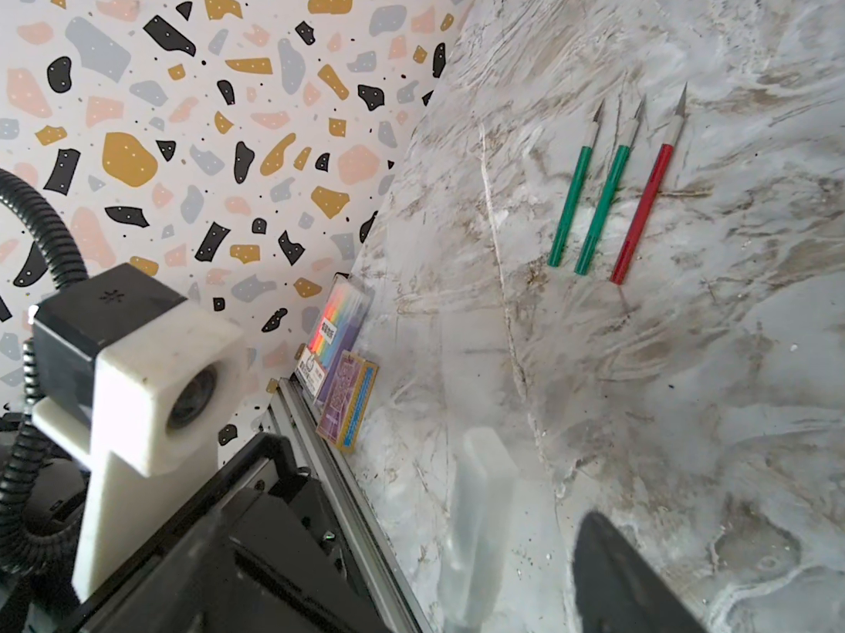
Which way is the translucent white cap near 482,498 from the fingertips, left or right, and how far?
1.4 centimetres right
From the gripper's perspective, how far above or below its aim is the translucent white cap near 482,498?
0.8 centimetres up
